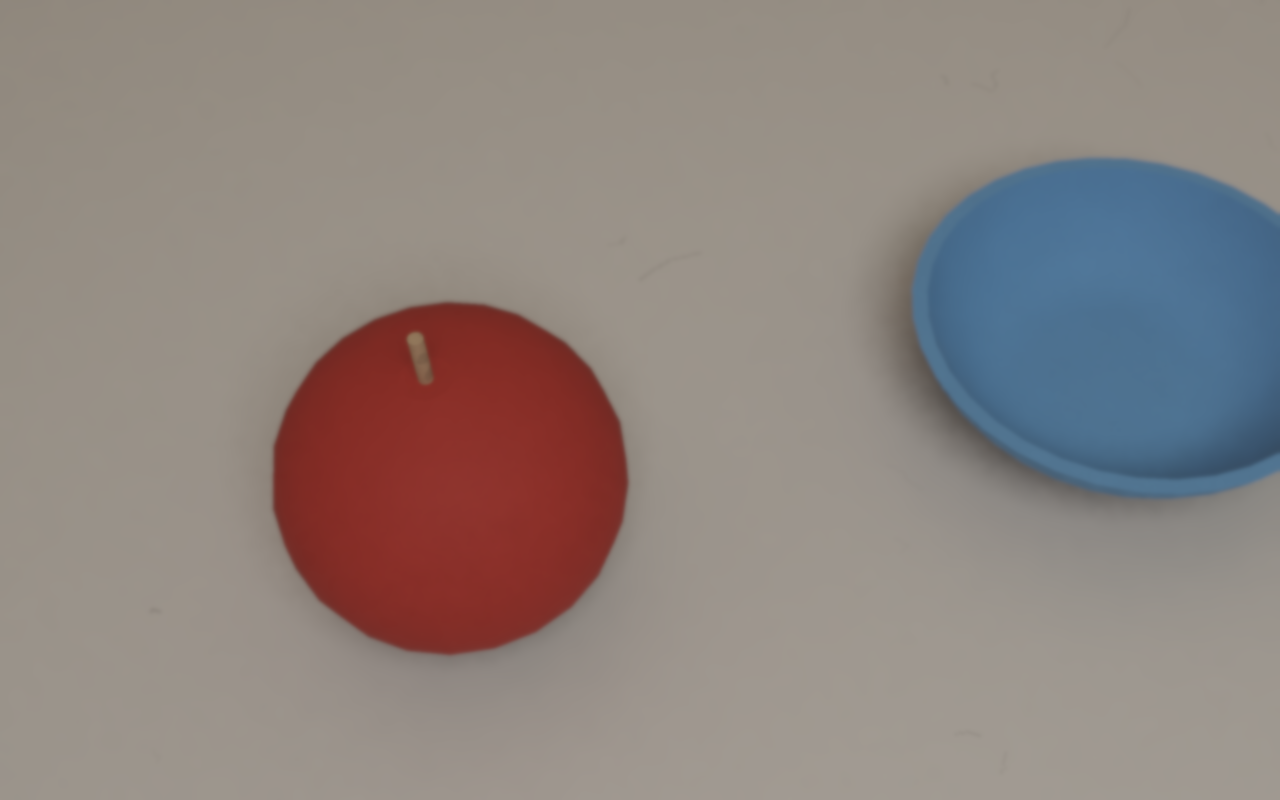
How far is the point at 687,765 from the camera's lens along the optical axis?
0.253m

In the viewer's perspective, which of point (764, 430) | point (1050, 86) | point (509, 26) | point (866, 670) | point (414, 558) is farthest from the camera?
point (509, 26)

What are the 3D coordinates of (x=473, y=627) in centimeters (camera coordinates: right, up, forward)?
(-2.7, -3.7, 23.8)

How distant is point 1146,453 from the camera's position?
0.925 ft

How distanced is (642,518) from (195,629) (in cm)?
8.7

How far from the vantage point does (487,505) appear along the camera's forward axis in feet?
0.747

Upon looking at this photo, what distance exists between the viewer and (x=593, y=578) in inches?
9.92

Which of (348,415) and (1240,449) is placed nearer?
(348,415)

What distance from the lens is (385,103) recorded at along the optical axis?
0.358 metres

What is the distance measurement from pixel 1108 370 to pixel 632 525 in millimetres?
101

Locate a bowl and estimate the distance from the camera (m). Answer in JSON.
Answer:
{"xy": [1111, 325], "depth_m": 0.301}

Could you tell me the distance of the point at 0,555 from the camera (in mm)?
285

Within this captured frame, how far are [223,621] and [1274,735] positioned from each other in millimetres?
190

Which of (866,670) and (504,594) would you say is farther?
(866,670)

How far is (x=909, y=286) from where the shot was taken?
0.315 m

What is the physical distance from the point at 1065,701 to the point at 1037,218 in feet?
0.340

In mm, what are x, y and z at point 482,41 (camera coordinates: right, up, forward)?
(-40, 91, 370)

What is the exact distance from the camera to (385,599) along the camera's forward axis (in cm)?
23.3
